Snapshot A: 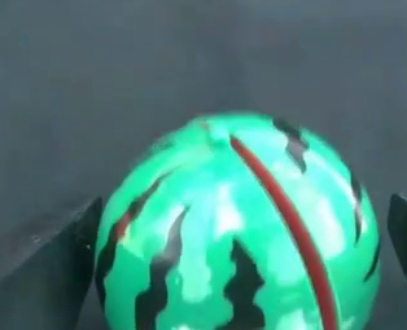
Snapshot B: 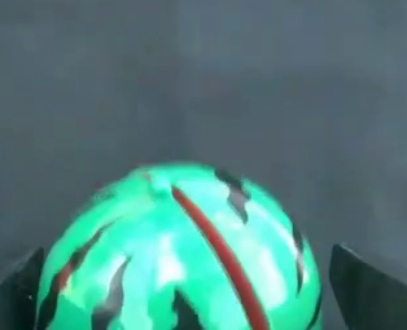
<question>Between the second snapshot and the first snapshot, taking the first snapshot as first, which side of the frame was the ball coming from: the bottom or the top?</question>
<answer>The top.</answer>
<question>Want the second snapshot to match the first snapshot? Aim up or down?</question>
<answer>Down.</answer>
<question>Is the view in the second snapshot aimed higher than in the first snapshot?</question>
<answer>Yes.</answer>
